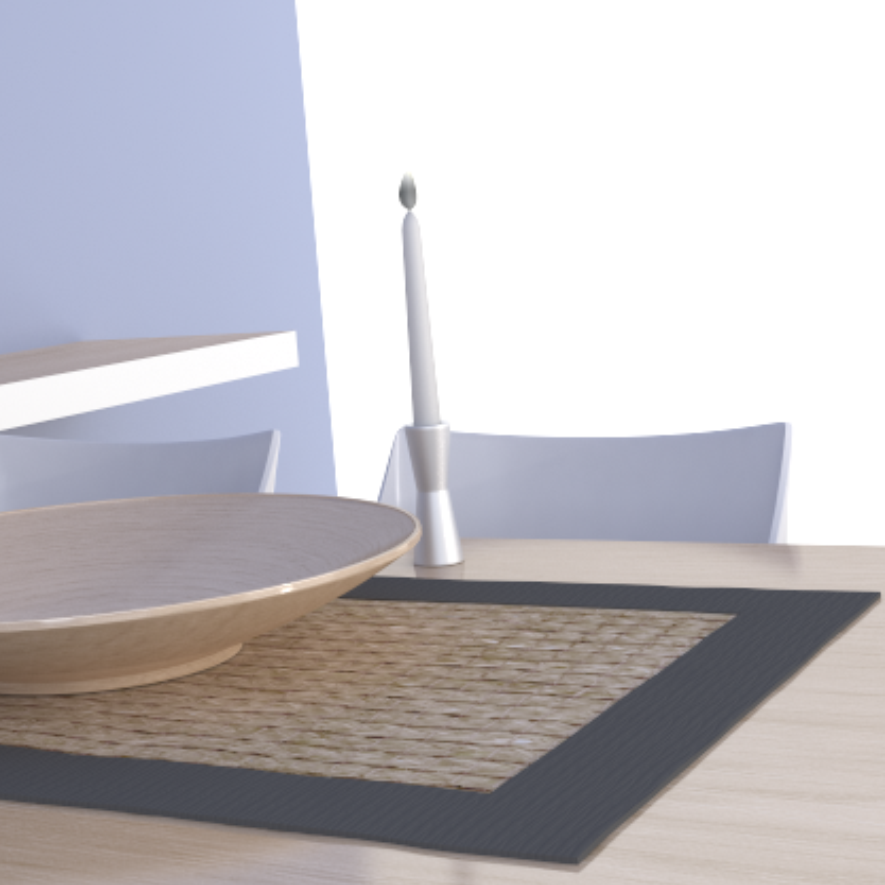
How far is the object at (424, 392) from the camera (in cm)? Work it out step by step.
Edge pixels: (412, 177), (437, 566)
True size: about 34.3 cm
Apparent size = sqrt((437 - 412)^2 + (566 - 177)^2) = 390 px
Focal length: about 1880 px
Depth = focal length * true size / apparent size = 1880 * 34.3 / 390 = 165.3 cm
